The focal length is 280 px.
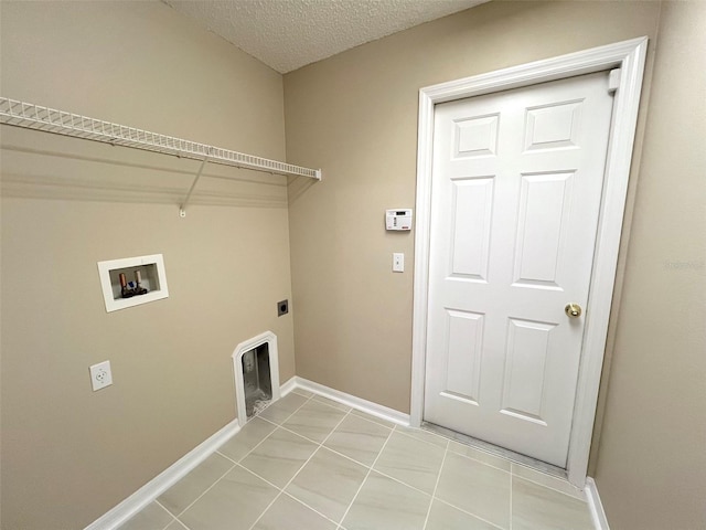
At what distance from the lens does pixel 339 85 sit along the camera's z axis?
181cm

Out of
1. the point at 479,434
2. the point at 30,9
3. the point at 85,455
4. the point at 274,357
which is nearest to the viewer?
the point at 30,9

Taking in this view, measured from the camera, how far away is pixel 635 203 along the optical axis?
3.90 feet

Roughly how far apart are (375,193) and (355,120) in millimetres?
484

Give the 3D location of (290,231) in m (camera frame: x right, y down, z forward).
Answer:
(-0.49, -0.26, 2.19)

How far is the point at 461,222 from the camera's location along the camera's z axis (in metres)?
1.62

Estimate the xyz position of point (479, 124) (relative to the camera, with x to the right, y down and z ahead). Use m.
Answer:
(0.68, -0.76, 1.51)

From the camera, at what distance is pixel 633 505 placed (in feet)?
3.42

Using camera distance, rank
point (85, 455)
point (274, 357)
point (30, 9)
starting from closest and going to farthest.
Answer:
point (30, 9) → point (85, 455) → point (274, 357)

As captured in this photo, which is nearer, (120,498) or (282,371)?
(120,498)

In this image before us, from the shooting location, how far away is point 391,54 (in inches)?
63.9

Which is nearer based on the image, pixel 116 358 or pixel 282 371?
pixel 116 358

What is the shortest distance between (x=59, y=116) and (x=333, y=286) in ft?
5.15

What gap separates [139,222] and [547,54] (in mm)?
2046

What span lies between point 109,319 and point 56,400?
0.34 meters

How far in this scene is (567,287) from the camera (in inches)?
55.7

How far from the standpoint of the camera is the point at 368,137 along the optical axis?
5.77 feet

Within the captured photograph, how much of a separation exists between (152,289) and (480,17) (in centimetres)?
213

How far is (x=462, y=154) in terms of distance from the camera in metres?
1.57

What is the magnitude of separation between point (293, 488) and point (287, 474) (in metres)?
0.10

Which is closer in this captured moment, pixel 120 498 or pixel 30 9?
pixel 30 9

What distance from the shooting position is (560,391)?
1.49m

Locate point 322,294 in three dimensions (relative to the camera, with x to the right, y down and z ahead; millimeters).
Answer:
(-232, 223, 2125)
